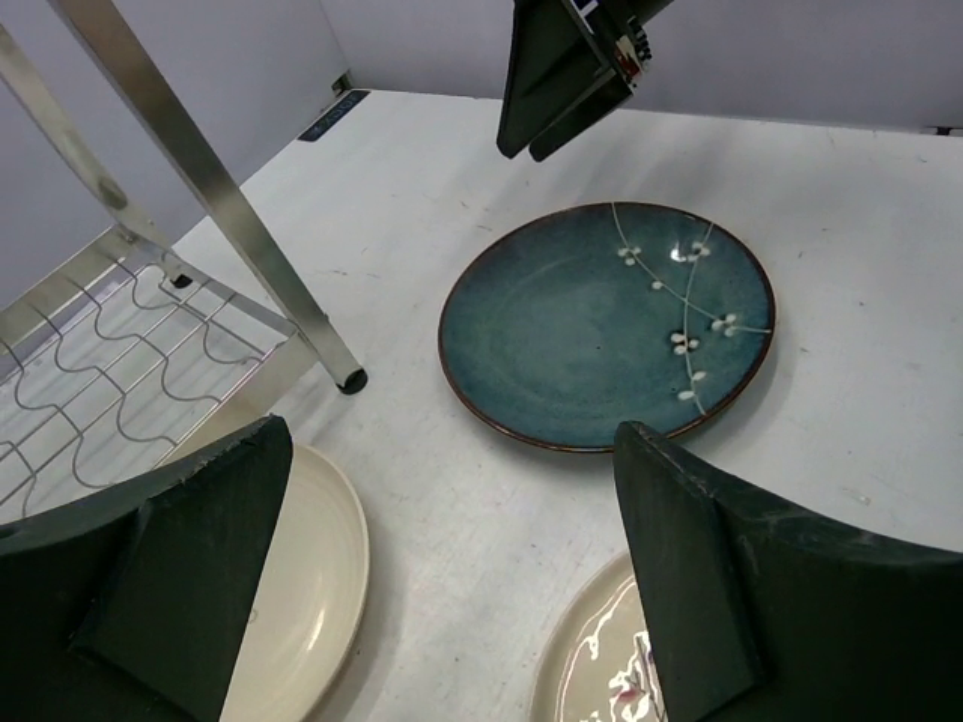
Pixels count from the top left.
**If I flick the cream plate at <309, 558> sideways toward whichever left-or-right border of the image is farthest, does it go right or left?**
Right

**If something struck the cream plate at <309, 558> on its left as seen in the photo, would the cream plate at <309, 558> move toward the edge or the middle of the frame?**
The middle

